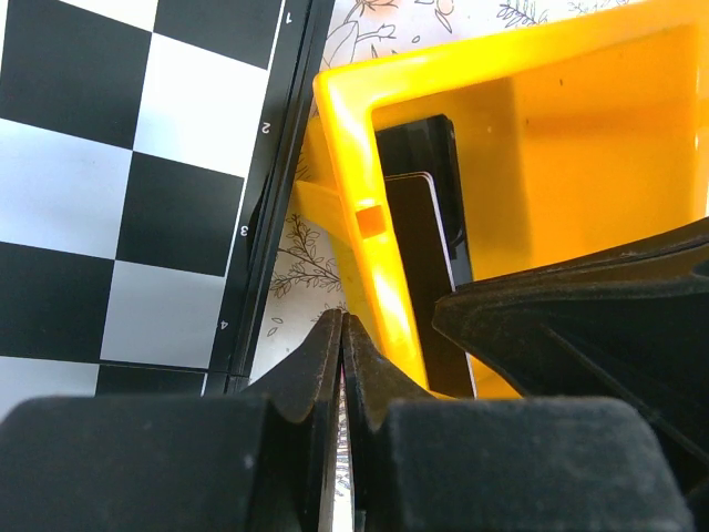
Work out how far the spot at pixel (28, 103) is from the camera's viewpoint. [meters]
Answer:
It's about 0.123 m away.
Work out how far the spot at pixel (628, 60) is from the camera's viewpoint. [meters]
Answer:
It's about 0.140 m away.
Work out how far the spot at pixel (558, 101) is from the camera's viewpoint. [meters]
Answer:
It's about 0.174 m away.
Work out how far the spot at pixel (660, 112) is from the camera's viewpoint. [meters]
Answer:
It's about 0.136 m away.
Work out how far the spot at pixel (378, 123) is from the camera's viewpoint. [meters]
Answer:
It's about 0.171 m away.
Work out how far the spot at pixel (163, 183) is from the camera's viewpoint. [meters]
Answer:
It's about 0.139 m away.
